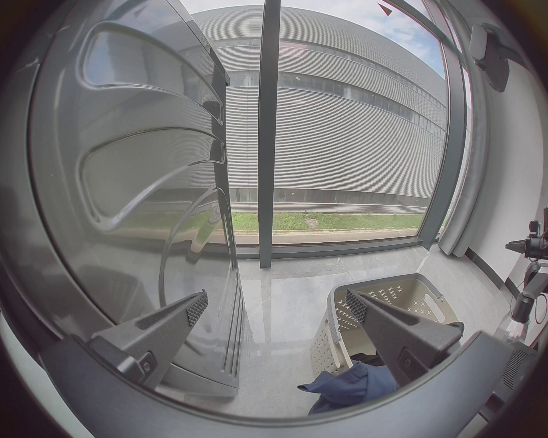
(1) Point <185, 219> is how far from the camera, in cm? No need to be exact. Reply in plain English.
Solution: The camera is separated from point <185, 219> by 16 cm.
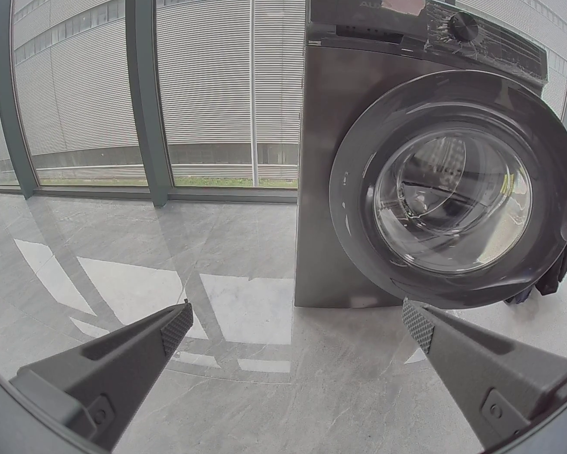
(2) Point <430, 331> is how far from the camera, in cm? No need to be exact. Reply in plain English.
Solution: The camera is separated from point <430, 331> by 8 cm.
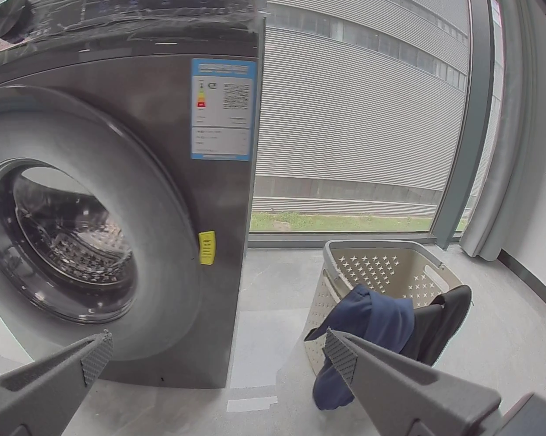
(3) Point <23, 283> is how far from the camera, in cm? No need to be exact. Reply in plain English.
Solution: The camera is separated from point <23, 283> by 24 cm.
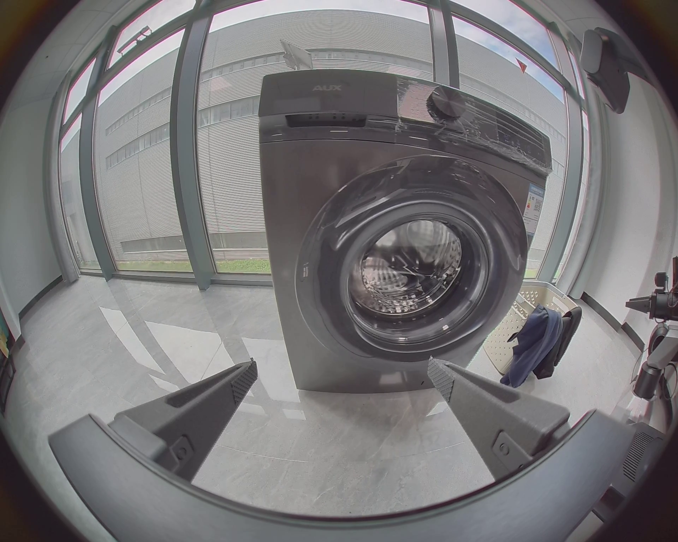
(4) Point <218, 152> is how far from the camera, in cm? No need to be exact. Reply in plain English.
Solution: The camera is separated from point <218, 152> by 84 cm.
